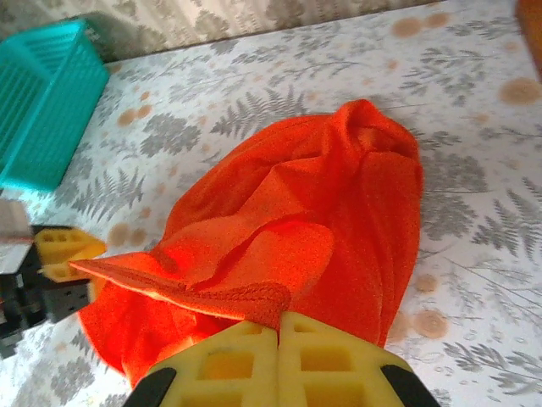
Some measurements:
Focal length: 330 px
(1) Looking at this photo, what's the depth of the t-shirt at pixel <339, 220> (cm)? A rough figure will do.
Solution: Approx. 34 centimetres.
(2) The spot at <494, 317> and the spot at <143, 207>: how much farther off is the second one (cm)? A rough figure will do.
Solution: Approx. 21 centimetres.
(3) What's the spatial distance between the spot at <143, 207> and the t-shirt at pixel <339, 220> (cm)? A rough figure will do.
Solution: Approx. 32 centimetres.
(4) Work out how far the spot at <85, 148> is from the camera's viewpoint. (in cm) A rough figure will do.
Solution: Approx. 63 centimetres.
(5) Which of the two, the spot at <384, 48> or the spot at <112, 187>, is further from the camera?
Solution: The spot at <112, 187>.
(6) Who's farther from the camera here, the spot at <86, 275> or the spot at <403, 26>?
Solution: The spot at <403, 26>.
